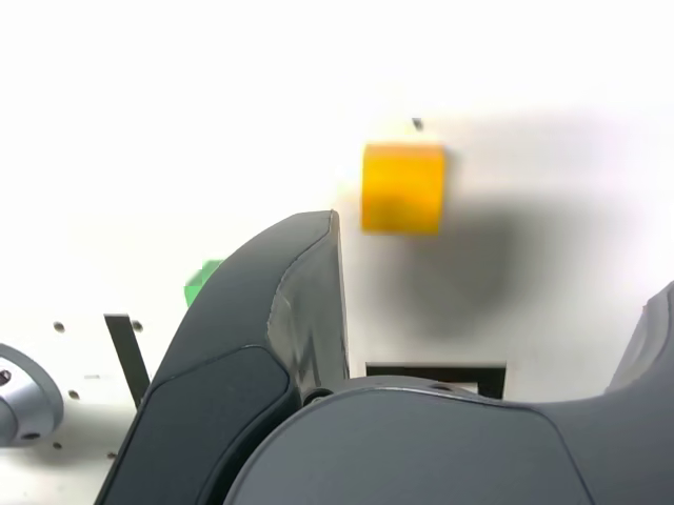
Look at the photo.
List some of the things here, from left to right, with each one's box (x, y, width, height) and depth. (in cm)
1. gray metal cylinder: [0, 344, 63, 103], 32.4 cm
2. green block: [184, 260, 40, 47], 24.0 cm
3. orange cube: [361, 142, 84, 93], 20.1 cm

